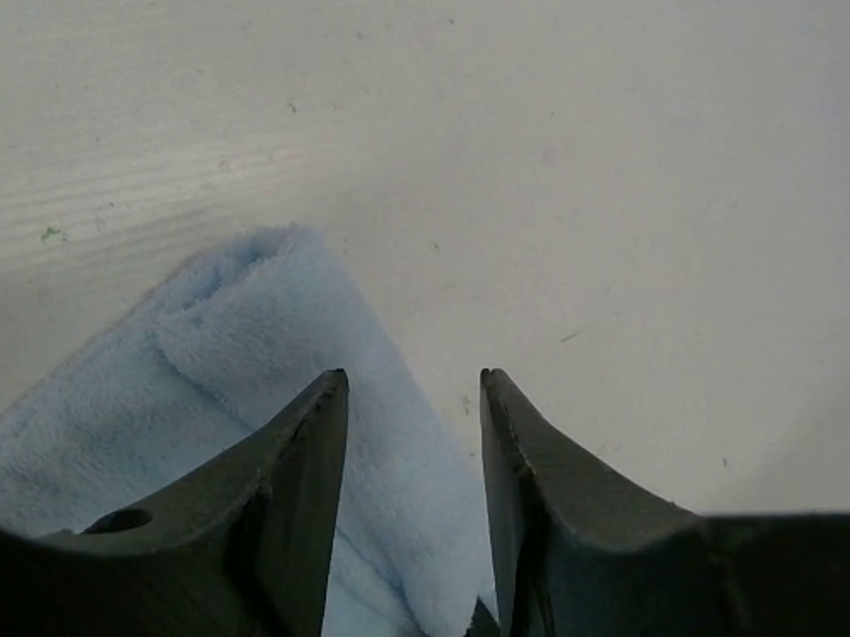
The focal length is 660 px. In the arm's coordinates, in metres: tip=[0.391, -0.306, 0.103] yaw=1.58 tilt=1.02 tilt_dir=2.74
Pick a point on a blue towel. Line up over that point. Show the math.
Blue towel: at (262, 313)
Spot straight below the gripper: (304, 357)
Error right in the image: about -0.012 m
Error up in the image: about 0.014 m
Image right, in the arm's axes = (cos(yaw), sin(yaw)) = (cos(1.58), sin(1.58)) = (-0.009, 1.000)
Image up, in the arm's axes = (-sin(yaw), cos(yaw)) = (-1.000, -0.009)
Move = error right * image right + error up * image up = -0.012 * (-0.009, 1.000) + 0.014 * (-1.000, -0.009) = (-0.014, -0.012) m
Target = tip + move = (0.391, -0.306) + (-0.014, -0.012) = (0.377, -0.318) m
Distance to move = sqrt((-0.014)^2 + (-0.012)^2) = 0.018 m
Lined up before moving (within 0.02 m)? 0.018 < 0.02, so yes
